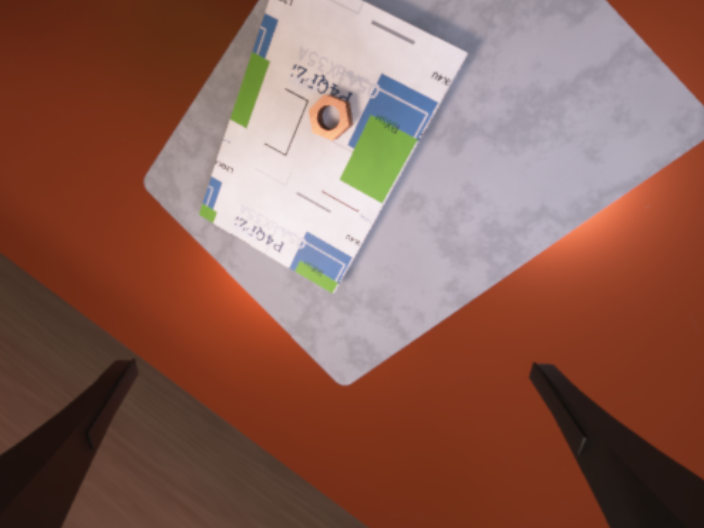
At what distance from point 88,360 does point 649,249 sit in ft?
2.436

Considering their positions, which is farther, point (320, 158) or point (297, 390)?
point (297, 390)

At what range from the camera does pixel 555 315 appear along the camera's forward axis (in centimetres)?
39.7

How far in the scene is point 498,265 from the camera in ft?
1.285

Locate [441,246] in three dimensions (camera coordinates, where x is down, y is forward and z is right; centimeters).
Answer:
(-1.7, 39.8, 8.4)

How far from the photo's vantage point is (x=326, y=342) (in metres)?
0.470

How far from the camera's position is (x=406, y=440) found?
1.619ft

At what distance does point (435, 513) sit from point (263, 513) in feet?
0.859

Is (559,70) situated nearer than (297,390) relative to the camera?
Yes

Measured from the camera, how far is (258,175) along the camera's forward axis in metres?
0.387

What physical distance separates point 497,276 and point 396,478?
0.293m

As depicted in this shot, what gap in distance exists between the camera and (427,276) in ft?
1.352

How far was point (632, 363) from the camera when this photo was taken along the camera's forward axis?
0.397 m

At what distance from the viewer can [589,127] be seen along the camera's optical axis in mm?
335

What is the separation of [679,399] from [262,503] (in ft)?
1.789

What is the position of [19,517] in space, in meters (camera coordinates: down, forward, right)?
(0.042, 0.065, -0.055)
